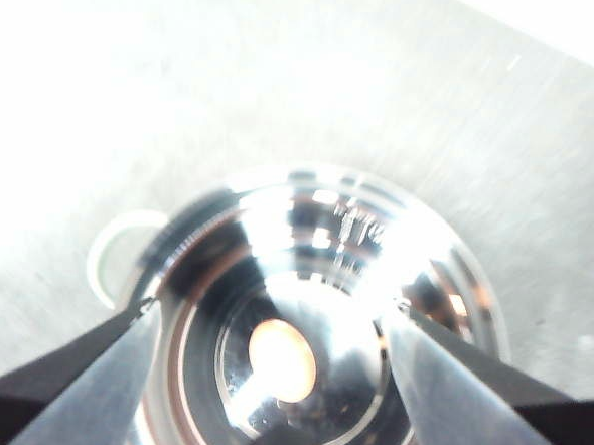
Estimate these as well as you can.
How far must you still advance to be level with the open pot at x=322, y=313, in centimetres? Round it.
20
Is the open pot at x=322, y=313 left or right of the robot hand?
right
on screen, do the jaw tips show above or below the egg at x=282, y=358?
above
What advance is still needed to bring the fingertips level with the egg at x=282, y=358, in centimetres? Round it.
18
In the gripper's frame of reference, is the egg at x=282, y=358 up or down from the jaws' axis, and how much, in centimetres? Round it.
16 down
